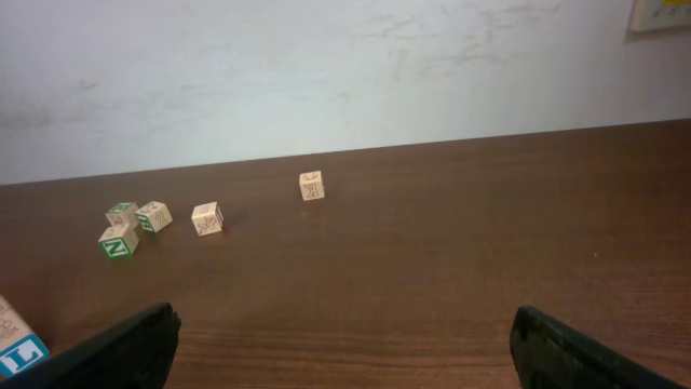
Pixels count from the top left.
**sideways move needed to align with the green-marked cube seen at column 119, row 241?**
0.281 m left.

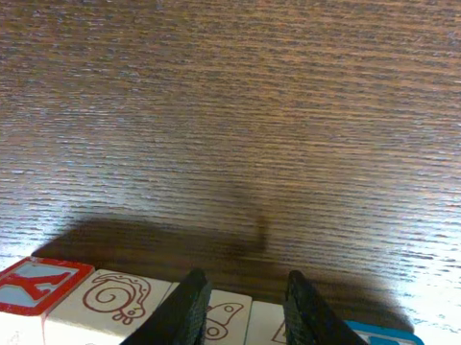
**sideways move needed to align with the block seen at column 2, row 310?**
0.074 m left.

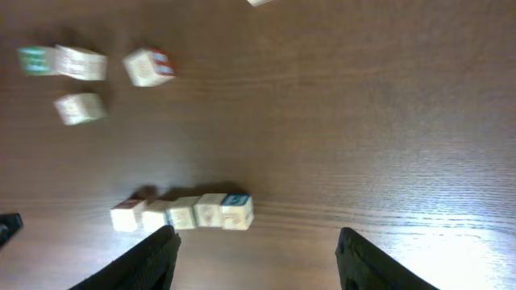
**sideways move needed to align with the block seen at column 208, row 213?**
0.056 m left.

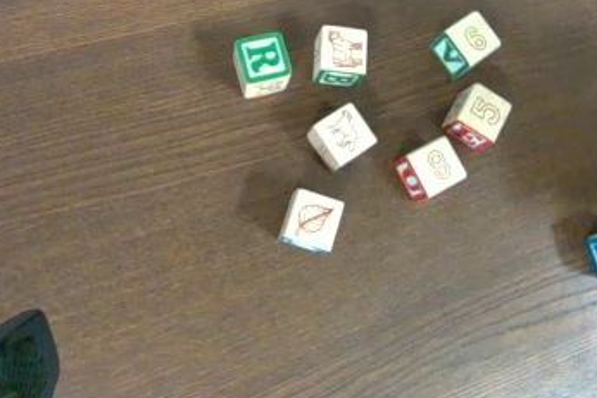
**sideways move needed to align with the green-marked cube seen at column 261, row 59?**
0.045 m left.

